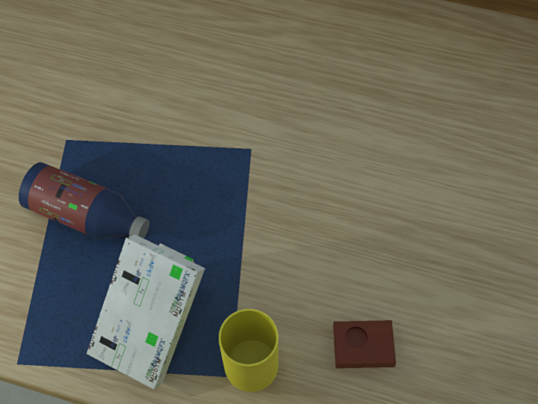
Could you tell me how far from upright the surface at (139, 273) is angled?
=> About 50 degrees.
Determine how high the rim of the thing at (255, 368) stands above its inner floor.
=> About 10.4 cm.
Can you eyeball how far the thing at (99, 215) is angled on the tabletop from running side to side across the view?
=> About 24 degrees.
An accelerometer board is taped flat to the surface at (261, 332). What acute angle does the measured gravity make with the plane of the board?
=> About 0 degrees.
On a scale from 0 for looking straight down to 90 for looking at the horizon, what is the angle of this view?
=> About 28 degrees.
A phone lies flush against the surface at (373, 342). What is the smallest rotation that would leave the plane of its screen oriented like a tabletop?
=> About 0 degrees.
